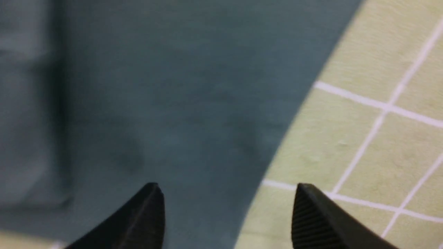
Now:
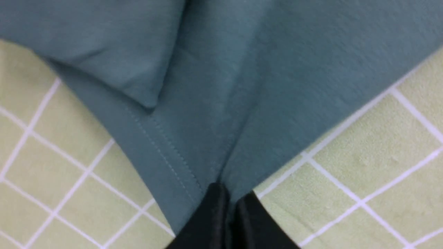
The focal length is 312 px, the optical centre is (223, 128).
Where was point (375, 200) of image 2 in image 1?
[343, 190]
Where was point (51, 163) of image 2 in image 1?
out of view
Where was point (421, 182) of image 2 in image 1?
[377, 156]
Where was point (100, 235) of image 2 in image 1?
out of view
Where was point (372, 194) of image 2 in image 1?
[338, 186]
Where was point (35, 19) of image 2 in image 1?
out of view
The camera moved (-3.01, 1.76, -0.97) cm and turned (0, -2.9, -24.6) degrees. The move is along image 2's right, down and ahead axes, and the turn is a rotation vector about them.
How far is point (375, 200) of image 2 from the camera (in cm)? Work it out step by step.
Same point in image 1: (343, 190)
Lens distortion: small
Without the rotation = (343, 190) rotated by (0, 2.9, 24.6) degrees = (323, 240)
Disparity in x = 323 − 375 = -52 px
Pixels from centre = 323 − 223 = 100 px
Depth = (focal length × move right − pixels from centre × move ahead) / disparity = (312 × (-3.01) − 100 × (-0.97)) / (-52) = (-939.12 − (-97)) / (-52) = -842.12 / (-52) = 16.2 cm
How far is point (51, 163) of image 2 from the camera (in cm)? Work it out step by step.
Same point in image 1: out of view, so can't triangulate
Depth by eye ≈ 17.8 cm
